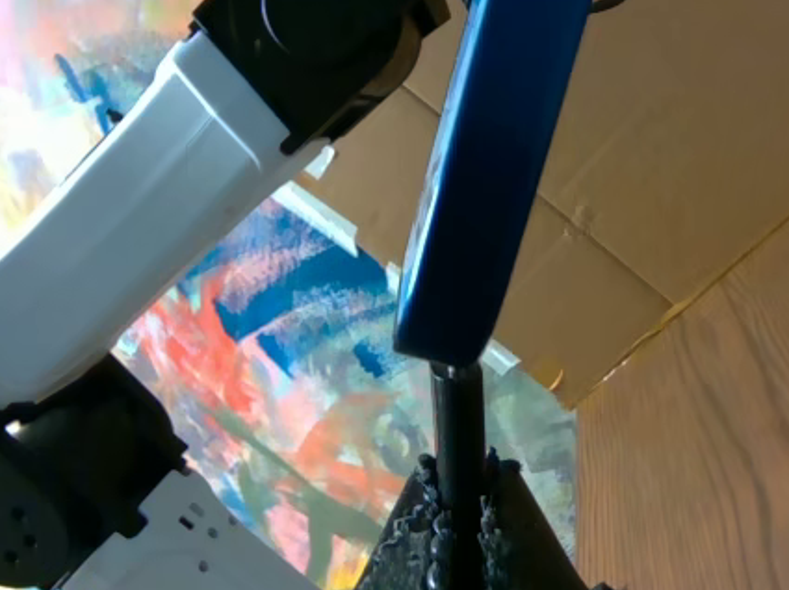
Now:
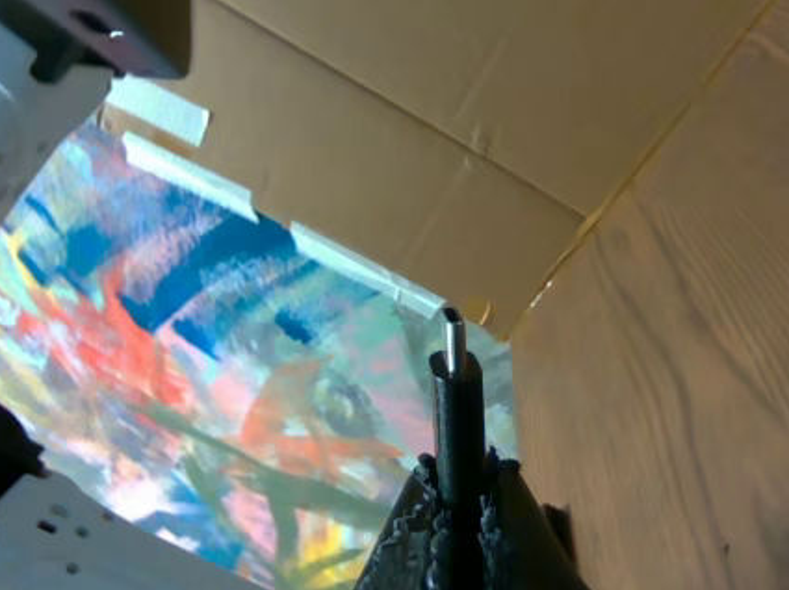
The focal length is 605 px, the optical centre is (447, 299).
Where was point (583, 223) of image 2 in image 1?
[669, 309]
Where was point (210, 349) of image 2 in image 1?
[287, 367]
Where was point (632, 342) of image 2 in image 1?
[711, 438]
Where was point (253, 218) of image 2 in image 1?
[353, 252]
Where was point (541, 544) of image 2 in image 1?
on the gripper
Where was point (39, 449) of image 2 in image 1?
[184, 448]
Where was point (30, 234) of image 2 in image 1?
hidden
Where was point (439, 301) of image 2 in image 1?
[513, 359]
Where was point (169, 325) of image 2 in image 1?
[254, 337]
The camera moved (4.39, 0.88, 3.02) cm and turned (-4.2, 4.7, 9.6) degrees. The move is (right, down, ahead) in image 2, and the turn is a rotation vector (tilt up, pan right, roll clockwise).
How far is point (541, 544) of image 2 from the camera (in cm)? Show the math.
In image 1: it moves with the camera, so can't triangulate
Estimated depth ≈ 6.9 cm
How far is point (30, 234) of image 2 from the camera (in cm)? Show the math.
In image 1: hidden, so can't triangulate
Estimated depth ≈ 86.7 cm
